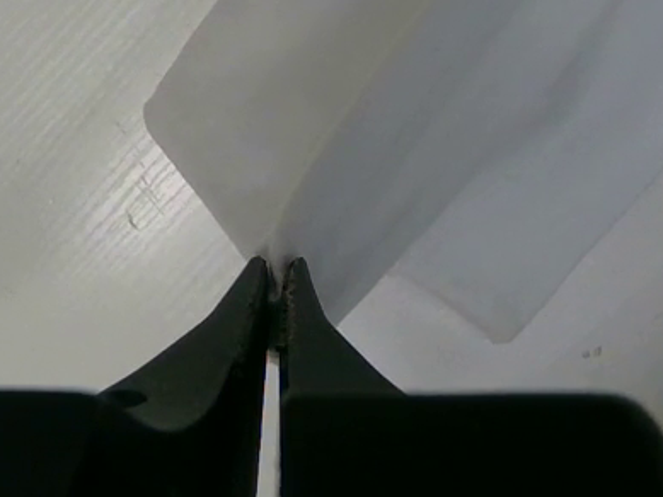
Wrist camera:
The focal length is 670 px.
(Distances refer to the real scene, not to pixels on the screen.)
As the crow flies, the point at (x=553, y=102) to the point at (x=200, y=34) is 14.4 cm.
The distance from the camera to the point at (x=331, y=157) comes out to 26.8 cm.
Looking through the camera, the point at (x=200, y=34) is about 25.9 cm away.
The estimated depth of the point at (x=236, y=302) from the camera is 11.5 cm.
